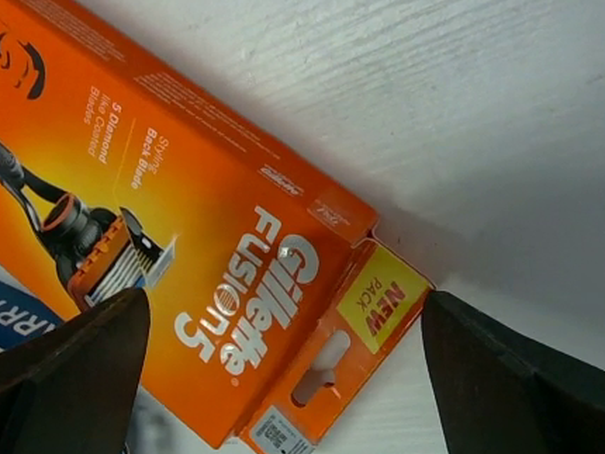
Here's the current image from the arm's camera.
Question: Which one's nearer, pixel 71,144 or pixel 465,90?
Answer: Pixel 465,90.

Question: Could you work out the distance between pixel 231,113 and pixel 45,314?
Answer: Roughly 13.8 centimetres.

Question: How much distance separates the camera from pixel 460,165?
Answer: Roughly 15.2 centimetres.

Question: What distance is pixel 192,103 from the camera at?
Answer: Roughly 16.7 centimetres.

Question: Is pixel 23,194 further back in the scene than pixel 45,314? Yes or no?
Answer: No.

